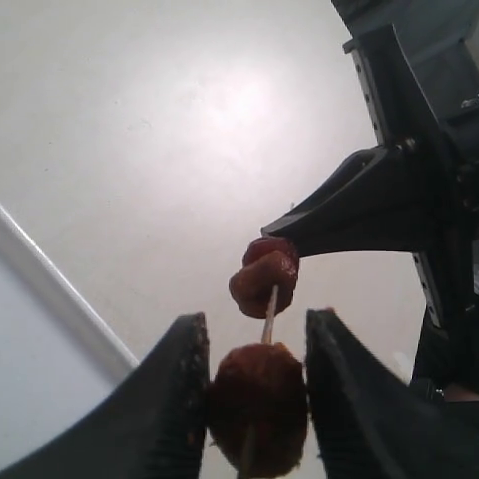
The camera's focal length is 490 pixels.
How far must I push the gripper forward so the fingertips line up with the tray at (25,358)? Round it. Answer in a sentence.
The approach depth from the fingertips to the tray is about 14cm.
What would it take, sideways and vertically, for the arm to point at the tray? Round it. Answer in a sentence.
In its own frame, the gripper should go toward the tray by 13cm to the left and 10cm down.
